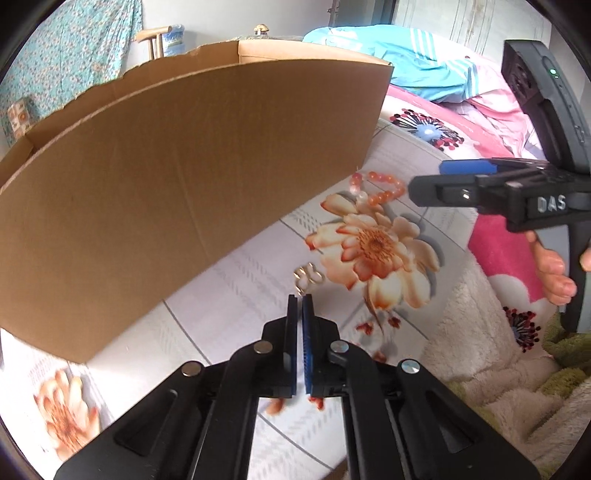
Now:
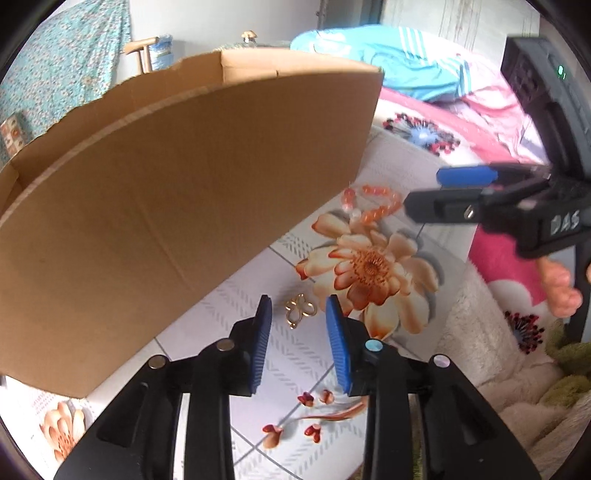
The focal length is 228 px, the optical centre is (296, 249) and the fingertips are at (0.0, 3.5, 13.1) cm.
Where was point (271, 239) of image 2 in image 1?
[282, 213]
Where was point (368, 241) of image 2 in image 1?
[374, 221]
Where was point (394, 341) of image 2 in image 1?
[397, 313]
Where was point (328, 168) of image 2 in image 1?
[338, 151]
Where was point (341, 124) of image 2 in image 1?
[352, 111]
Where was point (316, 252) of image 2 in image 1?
[324, 227]
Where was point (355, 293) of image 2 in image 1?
[361, 266]
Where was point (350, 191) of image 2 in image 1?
[358, 176]
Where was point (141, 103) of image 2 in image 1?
[161, 79]
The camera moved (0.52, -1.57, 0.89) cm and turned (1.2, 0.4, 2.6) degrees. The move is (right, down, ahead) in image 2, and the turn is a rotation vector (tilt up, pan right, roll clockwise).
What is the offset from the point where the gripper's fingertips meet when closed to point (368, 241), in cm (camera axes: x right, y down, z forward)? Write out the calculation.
In image 1: (374, 221)
Lens distortion: small
Without the rotation = (374, 221) rotated by (-1.2, -0.4, -2.6) degrees = (371, 222)
Shift in y = 222 - 241 = -19 px
Pixels from centre = 222 - 249 = -27 px
Depth = (focal length * move down - pixels from centre * move ahead) / shift = (228 * (-1.57) - (-27) * 0.89) / (-19) = (-357.96 - (-24.03)) / (-19) = -333.93 / (-19) = 17.6 cm
Right of the camera: about 5.8 cm
Down from the camera: about -0.6 cm
From the fingertips = (right, down, depth) - fingertips = (5.8, -0.6, 17.6) - (0.0, 3.5, 13.1) = (5.8, -4.1, 4.5) cm
Between the fingers? no
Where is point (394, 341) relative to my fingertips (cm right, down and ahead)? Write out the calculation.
In image 1: (397, 313)
Lens distortion: too large to triangulate
Depth: about 12.3 cm
Right of the camera: about 6.1 cm
Down from the camera: about 5.7 cm
From the fingertips = (right, down, depth) - fingertips = (6.1, 5.7, 12.3) - (0.0, 3.5, 13.1) = (6.1, 2.2, -0.8) cm
Between the fingers? no
